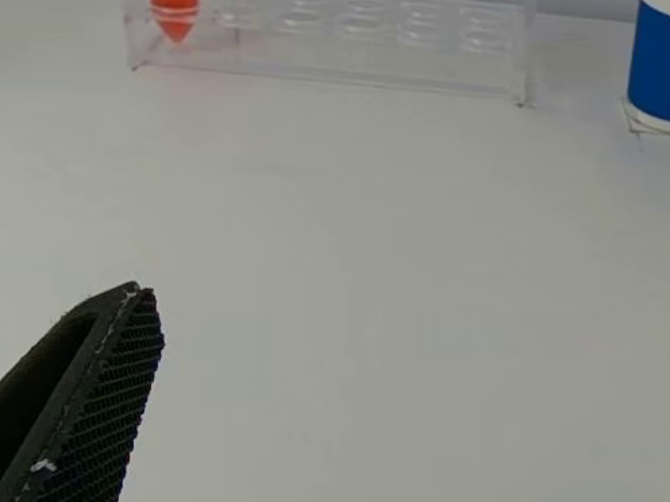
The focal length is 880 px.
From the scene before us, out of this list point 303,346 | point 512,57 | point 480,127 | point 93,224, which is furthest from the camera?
point 512,57

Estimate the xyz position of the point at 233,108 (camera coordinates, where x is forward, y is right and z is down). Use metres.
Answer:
(0.500, -0.054, -0.077)

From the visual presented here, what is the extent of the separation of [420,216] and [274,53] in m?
0.175

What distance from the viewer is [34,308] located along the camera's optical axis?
346 mm

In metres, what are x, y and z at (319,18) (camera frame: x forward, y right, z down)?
(0.549, -0.008, -0.139)

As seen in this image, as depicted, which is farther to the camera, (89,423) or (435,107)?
(435,107)

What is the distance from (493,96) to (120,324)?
17.40 inches

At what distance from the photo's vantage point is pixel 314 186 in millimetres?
431

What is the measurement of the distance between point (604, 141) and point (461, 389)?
0.233 metres

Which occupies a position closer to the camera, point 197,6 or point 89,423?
point 89,423

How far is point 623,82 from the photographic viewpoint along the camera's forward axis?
562mm

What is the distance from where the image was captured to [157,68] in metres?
0.544

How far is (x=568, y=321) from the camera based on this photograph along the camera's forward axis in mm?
348

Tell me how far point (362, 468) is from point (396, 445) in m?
0.016

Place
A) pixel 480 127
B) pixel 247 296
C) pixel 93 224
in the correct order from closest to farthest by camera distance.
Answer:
pixel 247 296 < pixel 93 224 < pixel 480 127

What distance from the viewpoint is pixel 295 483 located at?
10.75 inches

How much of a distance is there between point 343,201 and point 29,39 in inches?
10.38

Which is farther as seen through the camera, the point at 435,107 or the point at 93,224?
the point at 435,107

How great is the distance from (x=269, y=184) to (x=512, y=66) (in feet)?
0.609

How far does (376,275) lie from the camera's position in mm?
371

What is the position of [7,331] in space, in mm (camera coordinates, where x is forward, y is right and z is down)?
(333, -119, 30)

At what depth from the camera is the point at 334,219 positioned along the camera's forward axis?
0.408 meters

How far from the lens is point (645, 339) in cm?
34.0
